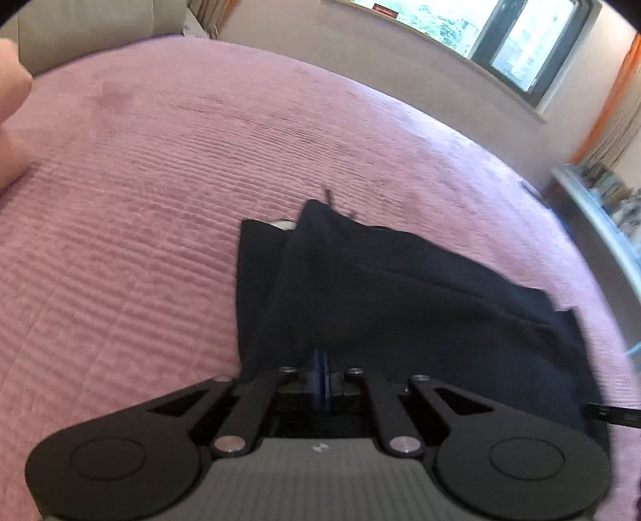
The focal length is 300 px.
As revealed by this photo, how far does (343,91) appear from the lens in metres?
0.843

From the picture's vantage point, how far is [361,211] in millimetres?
385

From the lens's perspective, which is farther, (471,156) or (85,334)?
(471,156)

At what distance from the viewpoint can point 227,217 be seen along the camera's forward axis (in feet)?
0.946

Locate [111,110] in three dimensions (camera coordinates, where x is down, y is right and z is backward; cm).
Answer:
(-30.5, -36.8, -35.2)

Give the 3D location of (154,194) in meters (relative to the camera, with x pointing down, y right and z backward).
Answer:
(-0.098, -0.181, -0.273)

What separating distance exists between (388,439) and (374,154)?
0.564 metres

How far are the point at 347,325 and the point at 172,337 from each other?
0.407ft

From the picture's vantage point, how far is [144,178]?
0.282 metres

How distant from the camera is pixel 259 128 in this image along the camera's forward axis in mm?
446

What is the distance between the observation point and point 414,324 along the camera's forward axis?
0.713ft

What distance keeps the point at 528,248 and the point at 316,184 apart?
1.792ft

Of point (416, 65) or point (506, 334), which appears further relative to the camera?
point (416, 65)

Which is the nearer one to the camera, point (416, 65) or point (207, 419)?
point (207, 419)

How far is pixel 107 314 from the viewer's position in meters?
0.180

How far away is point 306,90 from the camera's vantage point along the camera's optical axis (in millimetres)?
702

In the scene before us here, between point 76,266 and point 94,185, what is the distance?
4.93 inches
